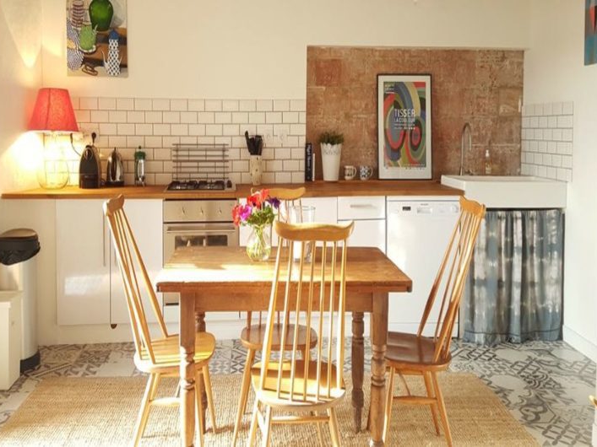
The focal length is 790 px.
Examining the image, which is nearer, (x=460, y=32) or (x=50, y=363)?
(x=50, y=363)

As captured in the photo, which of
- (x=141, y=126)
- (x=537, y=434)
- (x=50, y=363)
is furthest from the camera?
(x=141, y=126)

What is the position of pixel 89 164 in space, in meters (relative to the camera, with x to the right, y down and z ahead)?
(-1.41, -0.40, 5.35)

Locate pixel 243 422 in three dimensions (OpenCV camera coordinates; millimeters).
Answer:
(-263, 952, 3777)

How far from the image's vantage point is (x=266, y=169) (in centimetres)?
578

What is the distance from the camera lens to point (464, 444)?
3.57m

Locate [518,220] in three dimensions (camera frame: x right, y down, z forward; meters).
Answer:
(1.42, -0.02, 5.12)

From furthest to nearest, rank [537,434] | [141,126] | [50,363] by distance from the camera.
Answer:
1. [141,126]
2. [50,363]
3. [537,434]

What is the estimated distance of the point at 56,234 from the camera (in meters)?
5.03

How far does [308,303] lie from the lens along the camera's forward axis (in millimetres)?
2887

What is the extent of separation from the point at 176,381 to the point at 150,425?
0.61 metres

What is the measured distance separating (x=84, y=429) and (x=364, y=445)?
4.31 feet

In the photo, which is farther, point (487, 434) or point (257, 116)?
point (257, 116)

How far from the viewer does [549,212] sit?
517cm

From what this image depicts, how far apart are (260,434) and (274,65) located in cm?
285

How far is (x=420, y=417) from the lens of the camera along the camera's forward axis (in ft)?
12.8

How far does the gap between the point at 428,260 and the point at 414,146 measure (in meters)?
1.06

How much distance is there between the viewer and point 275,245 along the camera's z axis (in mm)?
4414

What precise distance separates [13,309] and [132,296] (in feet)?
4.69

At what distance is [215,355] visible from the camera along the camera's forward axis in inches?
195

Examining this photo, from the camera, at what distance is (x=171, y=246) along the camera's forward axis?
5096mm

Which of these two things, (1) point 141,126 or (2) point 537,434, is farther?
(1) point 141,126

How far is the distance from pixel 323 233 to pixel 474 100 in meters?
3.56
